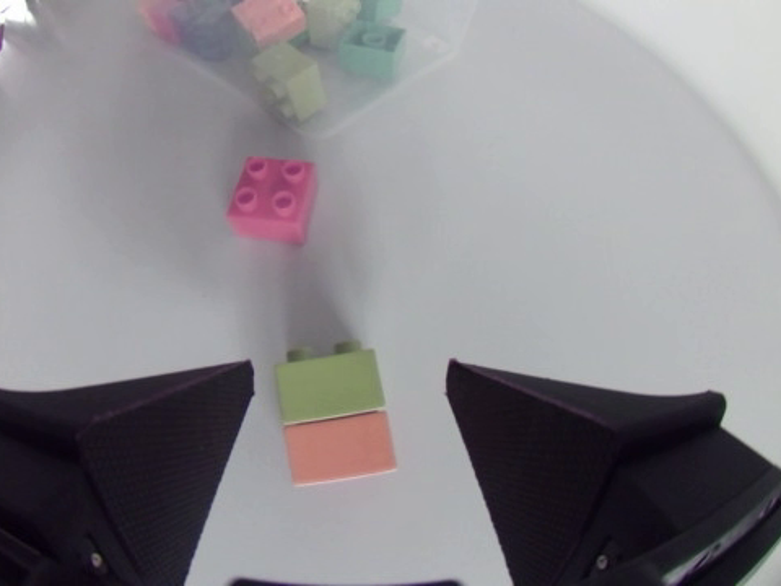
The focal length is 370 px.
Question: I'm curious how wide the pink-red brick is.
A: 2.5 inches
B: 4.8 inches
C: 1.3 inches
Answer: C

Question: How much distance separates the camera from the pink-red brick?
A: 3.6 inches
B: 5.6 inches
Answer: B

